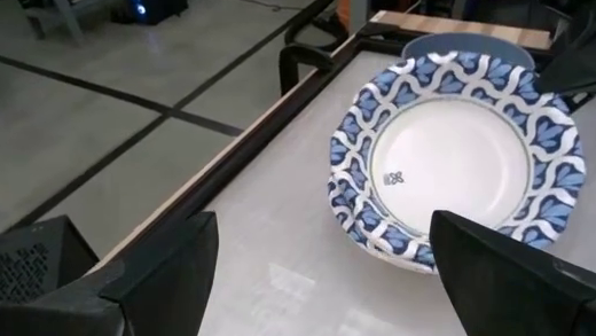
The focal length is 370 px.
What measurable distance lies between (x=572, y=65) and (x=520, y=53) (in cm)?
17.2

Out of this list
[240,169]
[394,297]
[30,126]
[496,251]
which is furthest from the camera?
[30,126]

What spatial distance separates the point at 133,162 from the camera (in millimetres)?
2001

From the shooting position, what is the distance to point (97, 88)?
268.7 cm

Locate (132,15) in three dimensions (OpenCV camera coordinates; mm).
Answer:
(-1613, -1483, 3529)

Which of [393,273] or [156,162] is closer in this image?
[393,273]

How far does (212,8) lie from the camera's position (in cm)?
377.7

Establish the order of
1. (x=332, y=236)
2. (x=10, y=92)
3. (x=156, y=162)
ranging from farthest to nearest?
(x=10, y=92), (x=156, y=162), (x=332, y=236)

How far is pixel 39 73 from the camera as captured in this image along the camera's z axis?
116.35 inches

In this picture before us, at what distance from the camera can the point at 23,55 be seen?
3243mm

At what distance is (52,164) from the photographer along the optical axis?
2.061 meters

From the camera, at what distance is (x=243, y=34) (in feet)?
10.491

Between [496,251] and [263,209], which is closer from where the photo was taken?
[496,251]

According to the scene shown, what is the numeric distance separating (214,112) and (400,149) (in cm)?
207.5

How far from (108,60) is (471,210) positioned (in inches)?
132.94

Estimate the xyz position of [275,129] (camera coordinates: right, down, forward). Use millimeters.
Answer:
(-31, -52, 499)

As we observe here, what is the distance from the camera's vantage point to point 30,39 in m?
3.526

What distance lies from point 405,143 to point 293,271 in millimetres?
156

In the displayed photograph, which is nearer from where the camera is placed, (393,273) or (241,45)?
(393,273)

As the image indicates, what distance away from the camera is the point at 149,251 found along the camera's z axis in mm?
78

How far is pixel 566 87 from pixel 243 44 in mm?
2995

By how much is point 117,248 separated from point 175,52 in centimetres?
299.9

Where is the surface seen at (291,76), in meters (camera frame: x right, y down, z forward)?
(-0.011, -0.158, 0.638)
